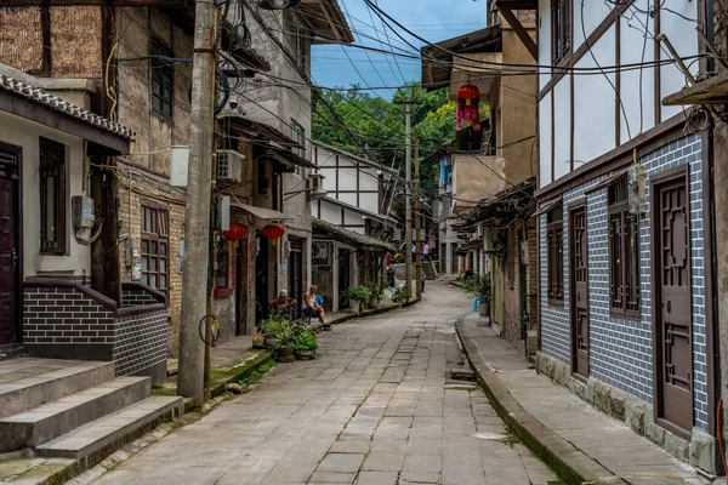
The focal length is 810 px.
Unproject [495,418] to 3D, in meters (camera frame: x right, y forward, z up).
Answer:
(1.65, 10.12, -2.22)

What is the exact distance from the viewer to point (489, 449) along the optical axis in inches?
320

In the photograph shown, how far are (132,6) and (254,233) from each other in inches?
361

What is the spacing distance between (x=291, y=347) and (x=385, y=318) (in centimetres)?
1481

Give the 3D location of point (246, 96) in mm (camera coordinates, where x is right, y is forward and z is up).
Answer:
(-3265, 22469, 4076)

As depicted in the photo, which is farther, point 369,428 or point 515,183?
point 515,183

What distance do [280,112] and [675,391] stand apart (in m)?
17.1

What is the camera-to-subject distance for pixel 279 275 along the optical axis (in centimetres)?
2300

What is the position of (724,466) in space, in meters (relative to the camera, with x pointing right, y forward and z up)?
(2.65, 5.92, -1.65)

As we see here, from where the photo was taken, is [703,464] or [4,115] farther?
[4,115]

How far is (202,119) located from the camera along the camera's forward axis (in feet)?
34.2

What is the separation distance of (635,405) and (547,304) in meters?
4.94

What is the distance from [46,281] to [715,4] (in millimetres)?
7625

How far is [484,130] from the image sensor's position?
25.4m

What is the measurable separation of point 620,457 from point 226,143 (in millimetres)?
13069

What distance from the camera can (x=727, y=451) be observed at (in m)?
5.91

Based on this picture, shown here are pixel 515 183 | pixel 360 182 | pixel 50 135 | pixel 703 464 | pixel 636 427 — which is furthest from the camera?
pixel 360 182

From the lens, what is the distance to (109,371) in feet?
30.9

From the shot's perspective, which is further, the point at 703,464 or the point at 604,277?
the point at 604,277

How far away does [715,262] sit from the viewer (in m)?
6.17

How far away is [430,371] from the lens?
15086 millimetres

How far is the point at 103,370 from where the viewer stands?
9.24 m

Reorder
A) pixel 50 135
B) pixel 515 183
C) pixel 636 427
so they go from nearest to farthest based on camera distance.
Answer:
pixel 636 427, pixel 50 135, pixel 515 183
